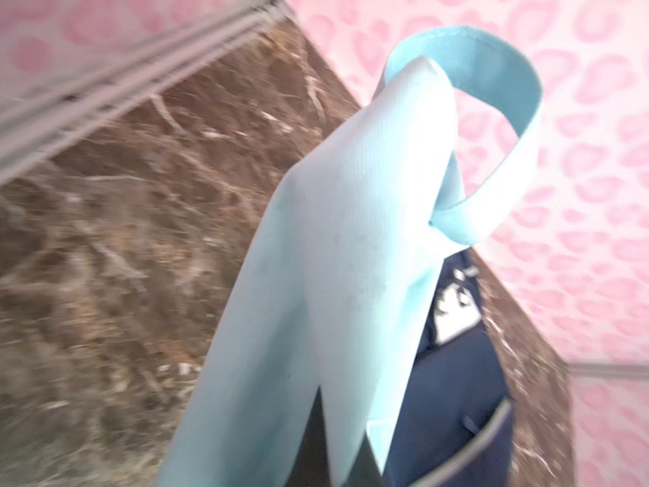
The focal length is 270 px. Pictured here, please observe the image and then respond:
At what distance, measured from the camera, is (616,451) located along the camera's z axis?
663mm

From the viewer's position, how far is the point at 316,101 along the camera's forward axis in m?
0.44

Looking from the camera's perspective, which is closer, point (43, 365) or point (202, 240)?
point (43, 365)

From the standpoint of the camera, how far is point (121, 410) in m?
0.23

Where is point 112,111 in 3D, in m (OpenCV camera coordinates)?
(-0.209, -0.122, 0.275)

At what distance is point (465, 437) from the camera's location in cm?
31.9

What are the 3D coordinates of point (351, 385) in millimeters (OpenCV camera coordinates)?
(7, 34, 70)

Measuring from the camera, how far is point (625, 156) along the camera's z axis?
42.8 centimetres

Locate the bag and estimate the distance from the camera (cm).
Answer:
(451, 400), 31.7 cm

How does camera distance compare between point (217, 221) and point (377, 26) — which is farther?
point (377, 26)

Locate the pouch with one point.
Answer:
(353, 274)

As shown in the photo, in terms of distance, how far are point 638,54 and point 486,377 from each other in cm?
45.4

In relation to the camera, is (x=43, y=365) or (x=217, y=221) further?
(x=217, y=221)

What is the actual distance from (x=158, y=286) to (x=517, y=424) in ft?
2.31

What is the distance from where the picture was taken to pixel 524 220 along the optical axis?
578 millimetres

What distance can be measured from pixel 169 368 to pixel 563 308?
0.88 m

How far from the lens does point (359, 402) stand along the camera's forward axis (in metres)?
0.07

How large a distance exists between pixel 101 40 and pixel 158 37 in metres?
0.06

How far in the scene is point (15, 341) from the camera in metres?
0.20
